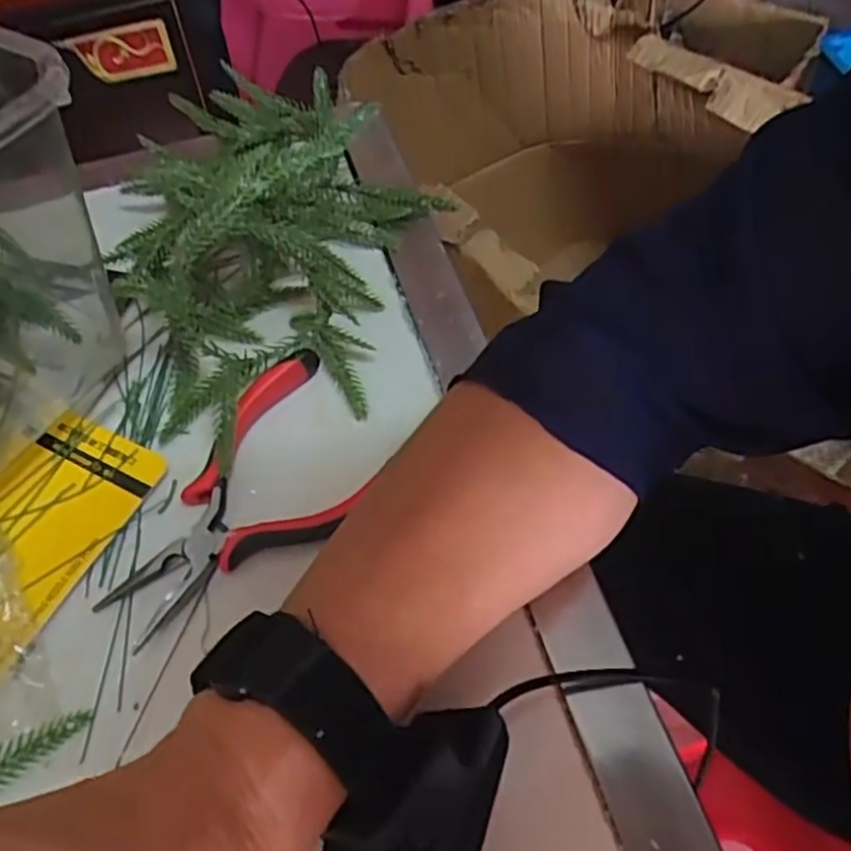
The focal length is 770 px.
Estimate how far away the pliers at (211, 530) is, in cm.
31.5
